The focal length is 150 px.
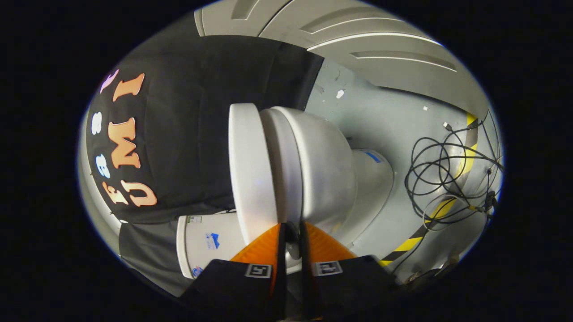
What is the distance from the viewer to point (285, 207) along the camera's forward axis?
0.383ft

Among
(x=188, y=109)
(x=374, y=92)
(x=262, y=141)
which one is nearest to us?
(x=262, y=141)

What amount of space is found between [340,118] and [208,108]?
0.676 m

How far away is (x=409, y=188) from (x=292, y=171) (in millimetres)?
304

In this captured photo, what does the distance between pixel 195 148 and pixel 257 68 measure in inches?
25.72

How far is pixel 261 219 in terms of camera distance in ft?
0.356

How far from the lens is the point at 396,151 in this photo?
0.289m

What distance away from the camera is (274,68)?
631mm

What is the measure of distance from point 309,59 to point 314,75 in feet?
0.451

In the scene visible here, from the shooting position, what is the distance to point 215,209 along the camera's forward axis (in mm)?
1139

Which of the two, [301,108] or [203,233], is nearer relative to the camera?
[203,233]

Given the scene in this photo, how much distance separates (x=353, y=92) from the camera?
39.4 cm

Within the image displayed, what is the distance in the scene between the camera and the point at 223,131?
78.4 cm

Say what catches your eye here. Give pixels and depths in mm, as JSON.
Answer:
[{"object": "grey floor", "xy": [385, 116], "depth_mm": 308}, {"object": "toilet lid", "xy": [249, 170], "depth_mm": 108}, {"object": "white tank", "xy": [201, 241], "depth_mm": 368}, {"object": "black cloth wall", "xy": [188, 134], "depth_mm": 689}]

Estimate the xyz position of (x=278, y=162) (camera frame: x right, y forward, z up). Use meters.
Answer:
(-0.010, 0.120, 0.004)

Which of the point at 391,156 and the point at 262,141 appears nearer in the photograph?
the point at 262,141

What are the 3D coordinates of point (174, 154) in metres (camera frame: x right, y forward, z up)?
(-0.748, 0.717, 0.091)

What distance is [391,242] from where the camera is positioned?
0.268 meters
